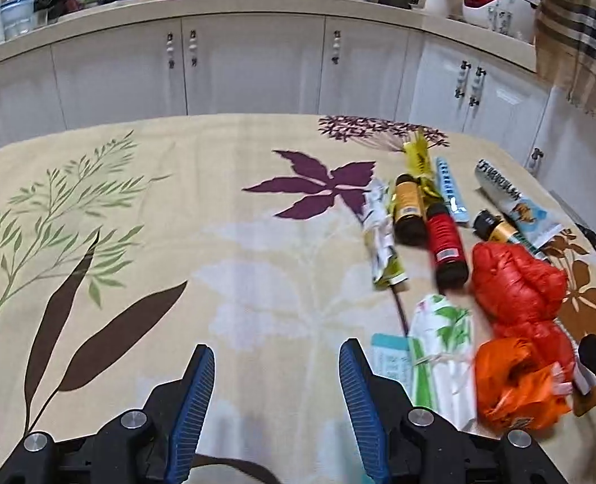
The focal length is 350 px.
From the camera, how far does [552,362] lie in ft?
0.452

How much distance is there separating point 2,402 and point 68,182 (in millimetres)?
226

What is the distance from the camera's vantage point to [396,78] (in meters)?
1.080

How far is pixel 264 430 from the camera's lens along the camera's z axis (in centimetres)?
13.0

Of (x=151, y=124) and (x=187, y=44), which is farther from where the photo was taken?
(x=187, y=44)

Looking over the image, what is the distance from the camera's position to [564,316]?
0.188 metres

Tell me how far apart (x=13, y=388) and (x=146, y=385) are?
78mm

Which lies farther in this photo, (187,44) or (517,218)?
(187,44)

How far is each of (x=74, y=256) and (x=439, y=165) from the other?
0.314m

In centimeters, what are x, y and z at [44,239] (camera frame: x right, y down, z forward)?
(-19.0, -0.6, 20.9)

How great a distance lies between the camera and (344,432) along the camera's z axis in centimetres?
13.2

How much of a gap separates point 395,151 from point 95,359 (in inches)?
13.07

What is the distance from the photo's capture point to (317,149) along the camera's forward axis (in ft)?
1.111

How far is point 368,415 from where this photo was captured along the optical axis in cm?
8.1

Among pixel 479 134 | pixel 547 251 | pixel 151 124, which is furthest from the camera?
pixel 479 134

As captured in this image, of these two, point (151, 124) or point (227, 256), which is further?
point (151, 124)

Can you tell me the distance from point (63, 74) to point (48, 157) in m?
0.801

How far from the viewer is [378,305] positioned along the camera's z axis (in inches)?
7.48

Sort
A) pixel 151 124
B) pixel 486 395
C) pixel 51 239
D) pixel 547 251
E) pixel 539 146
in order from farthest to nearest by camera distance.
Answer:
pixel 539 146 → pixel 151 124 → pixel 547 251 → pixel 51 239 → pixel 486 395

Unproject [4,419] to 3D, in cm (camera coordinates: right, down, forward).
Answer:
(-14.4, 8.5, 10.6)

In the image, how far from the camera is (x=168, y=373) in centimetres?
14.5

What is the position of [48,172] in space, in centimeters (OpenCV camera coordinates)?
(-26.3, -8.0, 29.1)

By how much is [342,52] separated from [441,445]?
1.147m
